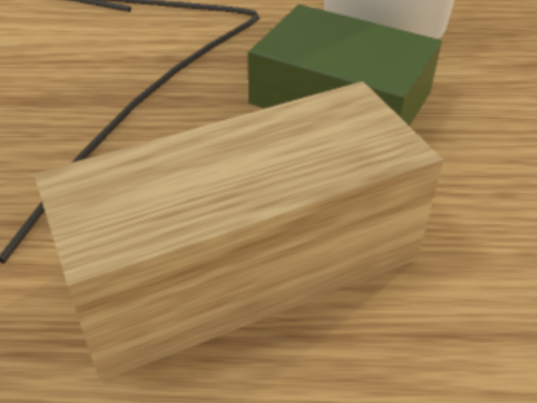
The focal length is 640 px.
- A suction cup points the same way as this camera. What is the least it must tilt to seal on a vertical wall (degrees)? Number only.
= 45
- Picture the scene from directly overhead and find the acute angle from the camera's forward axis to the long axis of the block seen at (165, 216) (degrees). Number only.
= 64
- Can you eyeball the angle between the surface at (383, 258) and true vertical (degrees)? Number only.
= 0
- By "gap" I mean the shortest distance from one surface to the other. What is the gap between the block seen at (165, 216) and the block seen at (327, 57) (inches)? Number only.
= 0.9
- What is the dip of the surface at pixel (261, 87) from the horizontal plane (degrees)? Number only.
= 90
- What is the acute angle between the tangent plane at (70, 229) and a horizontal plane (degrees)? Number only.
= 0
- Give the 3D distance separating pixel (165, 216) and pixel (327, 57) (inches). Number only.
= 4.5
